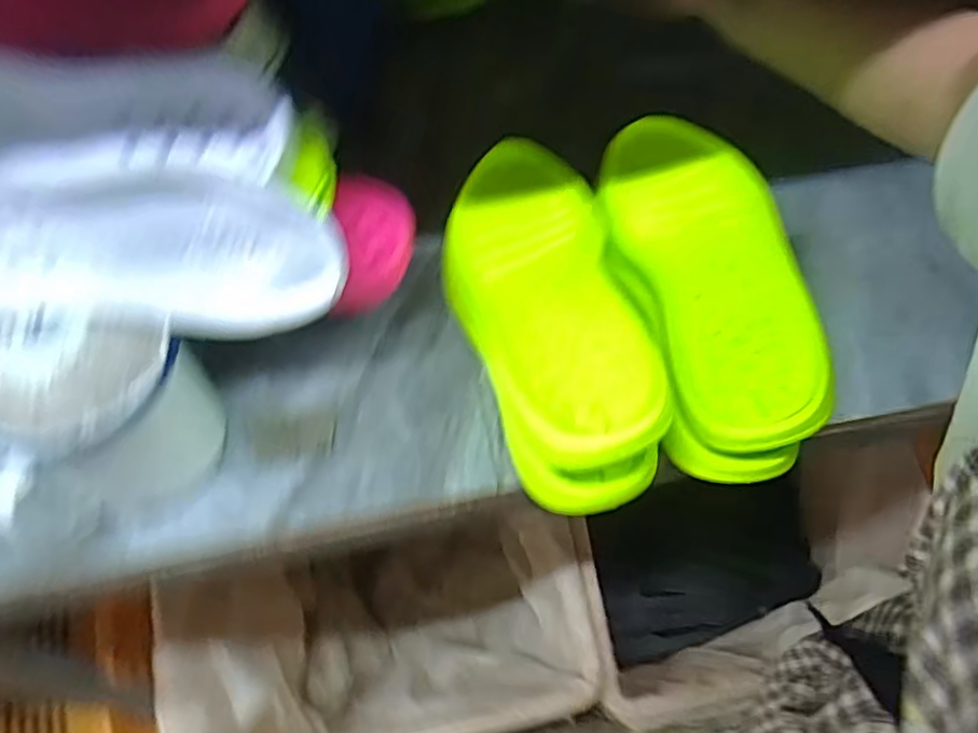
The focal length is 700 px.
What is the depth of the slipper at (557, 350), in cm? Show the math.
Edge pixels: (486, 153), (626, 503)
Actual size parallel to the image plane ≈ 24.3 cm
Apparent size = √((626 − 486)² + (503 − 153)²) = 377 px
Depth = focal length × actual size / apparent size = 700 × 24.3 / 377 = 45.1 cm
